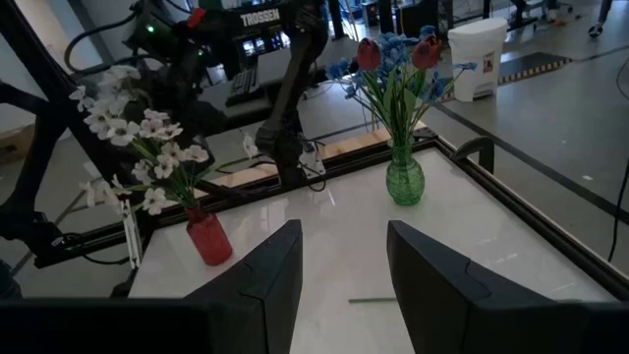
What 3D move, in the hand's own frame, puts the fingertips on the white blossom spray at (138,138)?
Left: 10.7 inches, down: 2.0 inches, forward: 13.7 inches

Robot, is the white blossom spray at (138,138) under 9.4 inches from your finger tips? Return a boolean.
False

